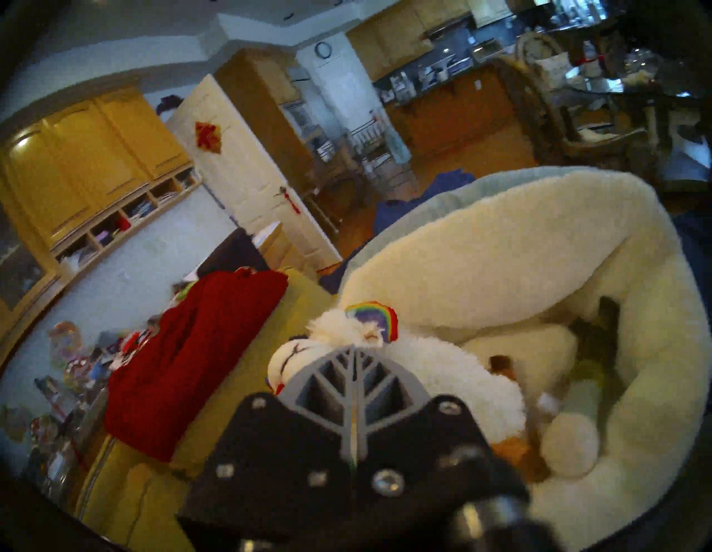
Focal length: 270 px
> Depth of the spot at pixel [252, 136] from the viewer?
2.15 m
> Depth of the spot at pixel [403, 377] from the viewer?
0.09 m
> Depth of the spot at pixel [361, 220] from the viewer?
3.26 m
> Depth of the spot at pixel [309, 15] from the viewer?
3.42 m
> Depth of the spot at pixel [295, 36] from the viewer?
3.52 m
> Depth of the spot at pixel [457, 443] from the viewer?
0.06 m
